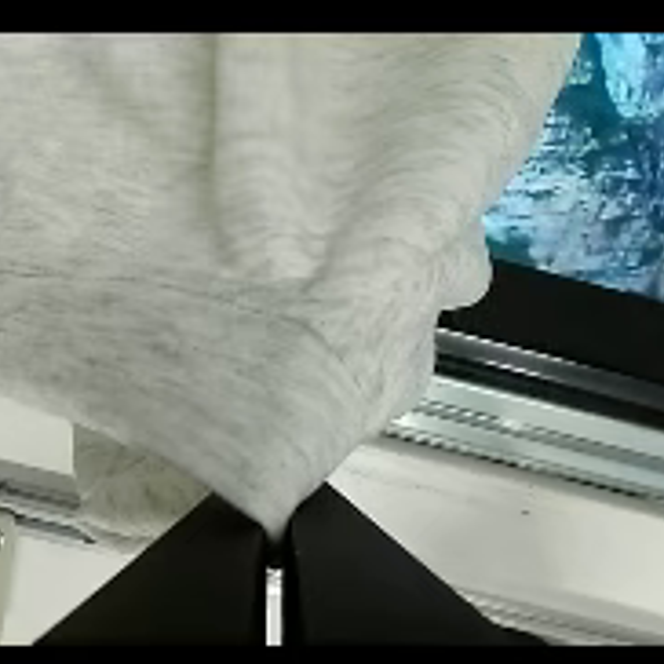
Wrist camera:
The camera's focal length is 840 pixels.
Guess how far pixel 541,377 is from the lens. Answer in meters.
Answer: 0.427
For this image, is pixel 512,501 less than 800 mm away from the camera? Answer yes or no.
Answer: yes
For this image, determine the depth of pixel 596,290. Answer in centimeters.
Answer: 41.1
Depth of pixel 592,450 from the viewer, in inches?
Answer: 17.4
